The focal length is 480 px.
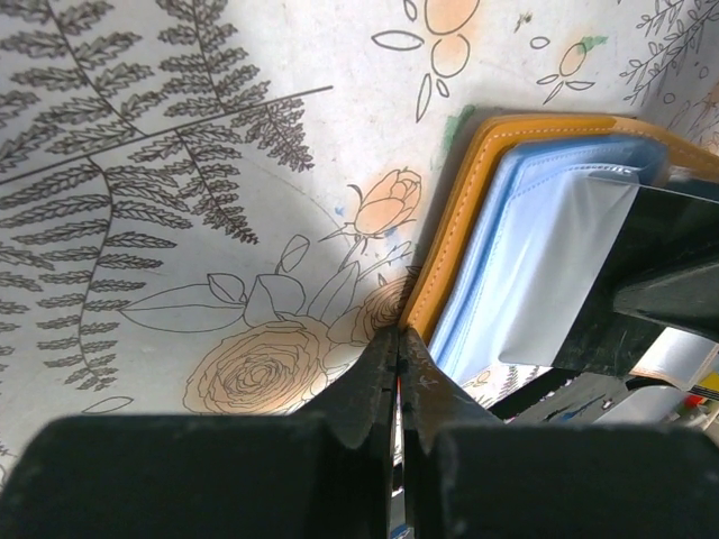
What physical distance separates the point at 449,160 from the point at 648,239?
0.078 m

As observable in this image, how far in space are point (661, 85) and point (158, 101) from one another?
14.2 centimetres

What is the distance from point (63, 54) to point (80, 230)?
2.8cm

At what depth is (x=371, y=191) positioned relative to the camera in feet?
0.359

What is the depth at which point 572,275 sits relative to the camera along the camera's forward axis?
15.8 cm

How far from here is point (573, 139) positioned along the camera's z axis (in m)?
0.125

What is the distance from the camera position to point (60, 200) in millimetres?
79

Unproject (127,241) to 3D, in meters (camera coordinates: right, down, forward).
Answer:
(-0.041, -0.005, 0.089)

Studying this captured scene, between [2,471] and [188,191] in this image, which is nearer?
[188,191]

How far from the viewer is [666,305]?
0.493 feet

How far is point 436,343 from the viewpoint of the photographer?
15.0cm

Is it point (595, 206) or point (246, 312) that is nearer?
point (246, 312)

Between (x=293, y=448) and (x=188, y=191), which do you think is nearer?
(x=293, y=448)

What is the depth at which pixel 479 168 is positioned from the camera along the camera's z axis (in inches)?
4.54

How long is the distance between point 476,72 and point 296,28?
0.043 metres

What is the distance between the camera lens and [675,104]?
0.151 metres

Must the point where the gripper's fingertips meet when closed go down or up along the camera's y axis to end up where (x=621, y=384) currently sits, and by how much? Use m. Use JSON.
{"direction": "down", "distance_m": 0.072}

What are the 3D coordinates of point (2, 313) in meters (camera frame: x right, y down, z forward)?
(-0.060, 0.007, 0.086)

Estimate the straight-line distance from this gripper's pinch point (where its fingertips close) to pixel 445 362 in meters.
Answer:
0.022

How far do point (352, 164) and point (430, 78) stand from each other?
0.078 ft

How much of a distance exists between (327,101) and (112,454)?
0.072 m

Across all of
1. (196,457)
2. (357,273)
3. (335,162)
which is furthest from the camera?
(357,273)

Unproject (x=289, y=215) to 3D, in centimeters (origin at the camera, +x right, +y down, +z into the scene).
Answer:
(-1.4, -1.1, 10.3)

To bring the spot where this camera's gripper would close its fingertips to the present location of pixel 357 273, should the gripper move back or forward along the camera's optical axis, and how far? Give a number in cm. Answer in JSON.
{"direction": "back", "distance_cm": 2.3}

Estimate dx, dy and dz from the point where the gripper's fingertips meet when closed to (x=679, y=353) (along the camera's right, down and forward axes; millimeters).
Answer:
(114, 13, 30)

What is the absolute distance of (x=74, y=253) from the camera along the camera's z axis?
86 millimetres

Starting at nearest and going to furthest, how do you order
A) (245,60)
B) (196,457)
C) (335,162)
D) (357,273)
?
(196,457)
(245,60)
(335,162)
(357,273)
